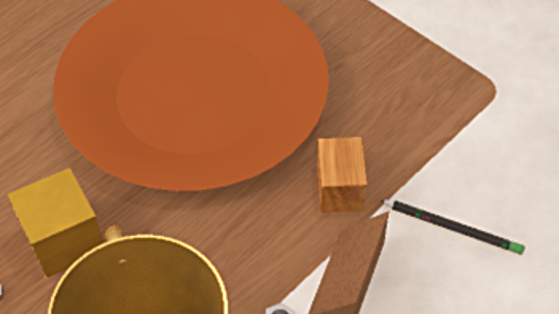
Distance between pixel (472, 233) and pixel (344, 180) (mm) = 96 mm
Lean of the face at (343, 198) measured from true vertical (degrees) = 0°
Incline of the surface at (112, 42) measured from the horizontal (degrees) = 22°
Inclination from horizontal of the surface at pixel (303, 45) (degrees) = 22°
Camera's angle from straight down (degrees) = 37°
